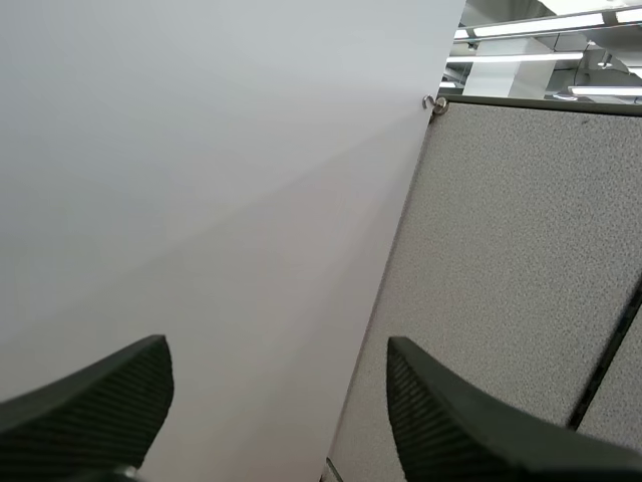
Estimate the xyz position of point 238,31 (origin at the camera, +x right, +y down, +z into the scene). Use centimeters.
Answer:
(-8.1, -20.2, 36.5)

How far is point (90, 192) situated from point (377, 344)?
427mm

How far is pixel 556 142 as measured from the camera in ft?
1.254

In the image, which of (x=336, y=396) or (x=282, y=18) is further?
(x=336, y=396)

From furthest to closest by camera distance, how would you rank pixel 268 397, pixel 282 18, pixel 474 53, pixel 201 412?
pixel 474 53, pixel 268 397, pixel 201 412, pixel 282 18

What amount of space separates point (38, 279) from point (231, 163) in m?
0.211

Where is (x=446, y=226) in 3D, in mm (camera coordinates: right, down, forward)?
(157, -24, 493)

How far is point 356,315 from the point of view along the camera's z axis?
0.574m

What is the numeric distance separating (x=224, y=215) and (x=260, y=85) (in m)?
0.140

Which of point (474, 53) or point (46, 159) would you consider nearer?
point (46, 159)

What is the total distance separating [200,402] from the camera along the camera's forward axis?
0.487 meters

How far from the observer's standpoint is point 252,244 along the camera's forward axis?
0.454 meters

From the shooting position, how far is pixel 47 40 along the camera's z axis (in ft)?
0.989

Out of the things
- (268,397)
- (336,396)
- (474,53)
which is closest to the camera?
(268,397)

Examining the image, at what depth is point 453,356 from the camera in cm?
47.4

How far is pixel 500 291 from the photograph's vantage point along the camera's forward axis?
427 millimetres

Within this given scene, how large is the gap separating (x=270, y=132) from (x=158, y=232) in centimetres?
15.6

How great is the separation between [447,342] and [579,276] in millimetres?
175

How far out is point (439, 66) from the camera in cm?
48.7

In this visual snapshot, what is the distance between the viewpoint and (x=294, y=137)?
0.432m

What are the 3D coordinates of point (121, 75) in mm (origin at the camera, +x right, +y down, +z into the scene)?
(-175, -147, 334)

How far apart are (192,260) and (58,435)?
14.50 inches

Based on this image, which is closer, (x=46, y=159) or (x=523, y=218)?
(x=46, y=159)
